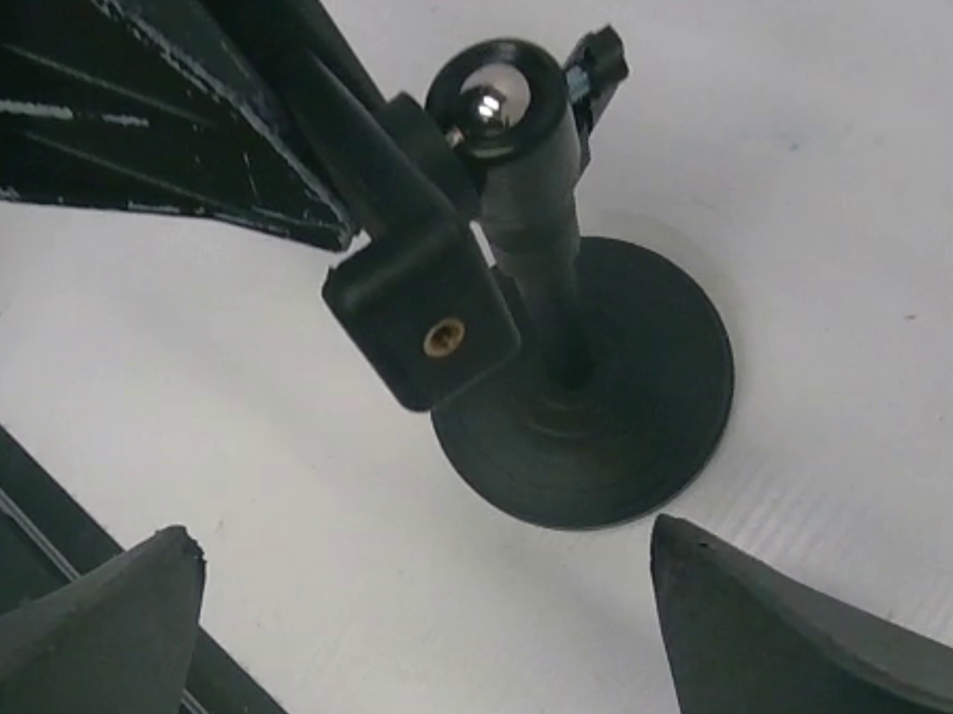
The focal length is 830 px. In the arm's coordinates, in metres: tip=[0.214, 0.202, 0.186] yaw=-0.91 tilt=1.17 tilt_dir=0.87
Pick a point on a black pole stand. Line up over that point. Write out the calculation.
Black pole stand: pixel (580, 435)
Spot straight below the gripper: (639, 593)
Offset right in the picture: about -0.014 m
Offset up in the picture: about 0.057 m
Picture right, in the arm's axes = (cos(yaw), sin(yaw)) = (cos(-0.91), sin(-0.91)) = (0.614, -0.790)
Picture up, in the arm's axes = (-sin(yaw), cos(yaw)) = (0.790, 0.614)
Move = offset right * picture right + offset up * picture up = -0.014 * (0.614, -0.790) + 0.057 * (0.790, 0.614) = (0.036, 0.046) m
Target = tip + move = (0.214, 0.202) + (0.036, 0.046) = (0.250, 0.248) m
Length of the move = sqrt(0.036^2 + 0.046^2) = 0.058 m
Lined up before the move (within 0.02 m)? 0.058 >= 0.02, so no
